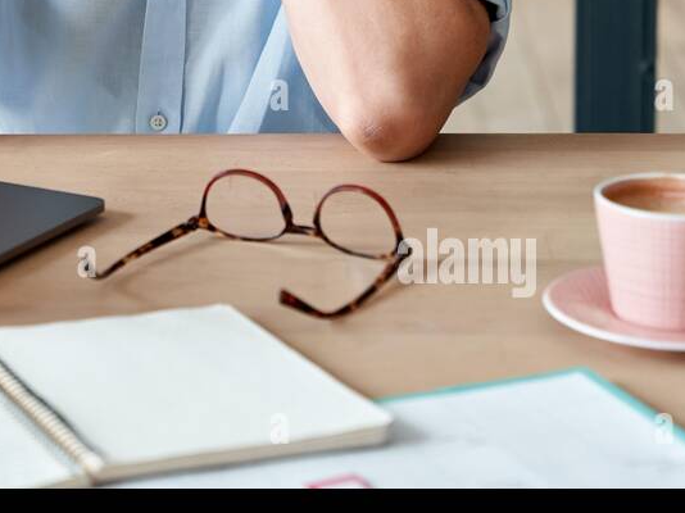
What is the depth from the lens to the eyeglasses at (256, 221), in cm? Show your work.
Edge pixels: (83, 261), (358, 309)
Real span parallel to the image plane ≈ 17.7 cm
Span in the image = sqrt((358 - 83)^2 + (309 - 261)^2) = 279 px
Focal length ≈ 1810 px
Depth = focal length * real span / span in the image = 1810 * 17.7 / 279 = 114.8 cm
